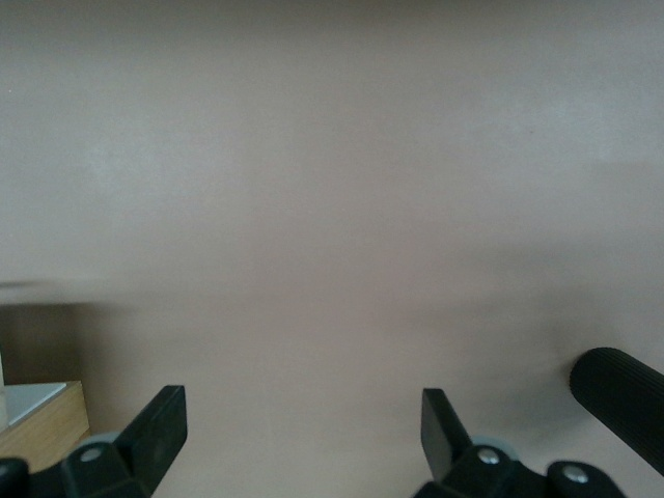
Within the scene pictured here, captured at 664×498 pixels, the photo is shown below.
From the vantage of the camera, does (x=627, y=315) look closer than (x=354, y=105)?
No

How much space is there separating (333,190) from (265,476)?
1.437ft

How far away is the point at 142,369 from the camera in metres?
0.573

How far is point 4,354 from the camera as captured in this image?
569 millimetres

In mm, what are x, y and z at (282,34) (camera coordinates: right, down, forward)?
(-66, -273, 504)

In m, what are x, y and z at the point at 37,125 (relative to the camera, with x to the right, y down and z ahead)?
(-0.388, -0.164, 0.520)

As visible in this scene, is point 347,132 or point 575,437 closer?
point 347,132

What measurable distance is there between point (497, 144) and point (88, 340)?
2.052ft

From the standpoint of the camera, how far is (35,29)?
50.3 centimetres

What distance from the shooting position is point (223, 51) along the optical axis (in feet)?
1.664

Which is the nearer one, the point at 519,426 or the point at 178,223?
the point at 178,223

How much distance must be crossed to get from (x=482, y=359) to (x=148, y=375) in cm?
48.0

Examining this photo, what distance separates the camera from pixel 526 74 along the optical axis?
0.512m

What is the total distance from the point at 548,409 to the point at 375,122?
1.581ft

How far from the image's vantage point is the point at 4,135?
1.714 feet

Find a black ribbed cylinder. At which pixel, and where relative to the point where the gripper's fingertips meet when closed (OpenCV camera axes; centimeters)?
(623,398), offset (36.0, 12.0, 31.8)

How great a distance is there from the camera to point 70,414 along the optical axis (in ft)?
1.816

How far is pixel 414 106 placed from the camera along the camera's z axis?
518mm
